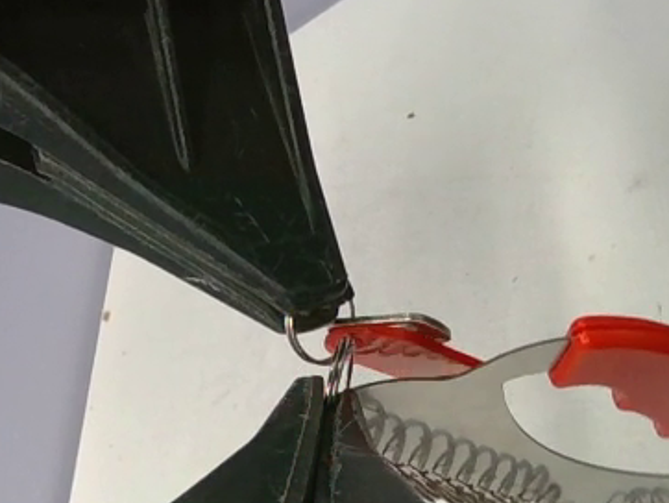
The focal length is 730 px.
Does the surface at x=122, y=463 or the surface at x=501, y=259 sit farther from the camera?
The surface at x=122, y=463
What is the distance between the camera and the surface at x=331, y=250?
14.5 centimetres
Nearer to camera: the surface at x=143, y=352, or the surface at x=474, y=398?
The surface at x=474, y=398
